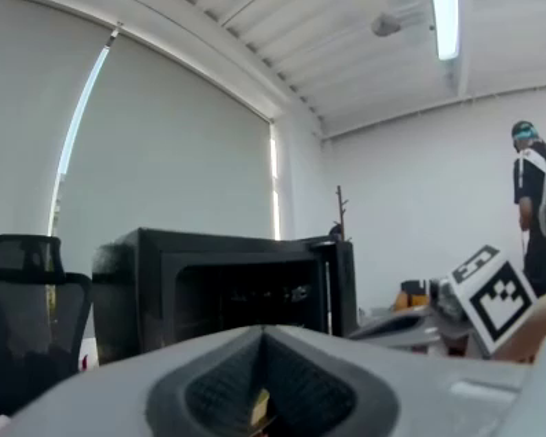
How far does the camera sit from the spot at [195, 146]? (in m) Number only. 1.43
What's the range from the camera to the point seen at [219, 287]? (in m) Number only. 0.56
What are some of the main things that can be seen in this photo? black open box-like appliance, chair, window blinds, person, ceiling light
Depth of the spot at [99, 63] from the viewer? (in m) Number only. 0.87
distance from the spot at [216, 76] to the point seen at [219, 287]? (in m) Number only. 1.82
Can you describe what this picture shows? A gripper's dark fingers point toward an open black box-like appliance in a white room with large window blinds, while a person stands at the right.
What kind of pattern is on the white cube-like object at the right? black and white square marker pattern
